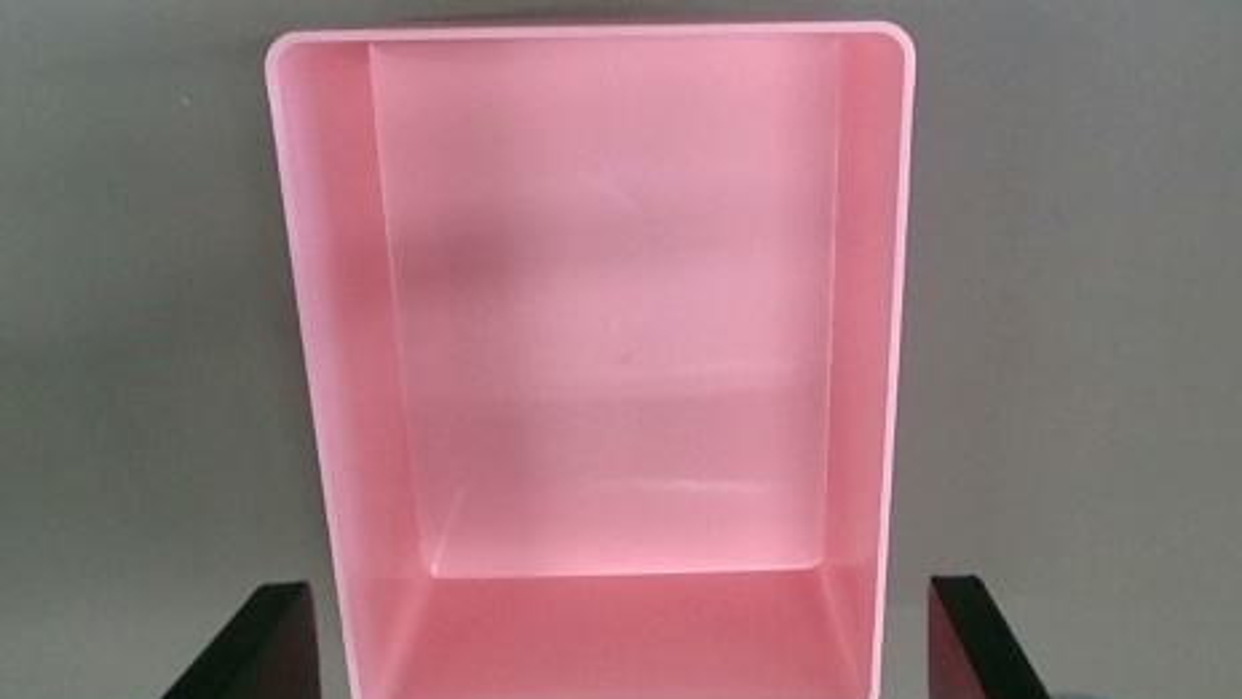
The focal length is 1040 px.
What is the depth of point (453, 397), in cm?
53.2
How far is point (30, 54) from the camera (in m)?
0.47
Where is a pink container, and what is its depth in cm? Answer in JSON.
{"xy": [598, 255], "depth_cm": 50.9}
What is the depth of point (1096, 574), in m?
0.58
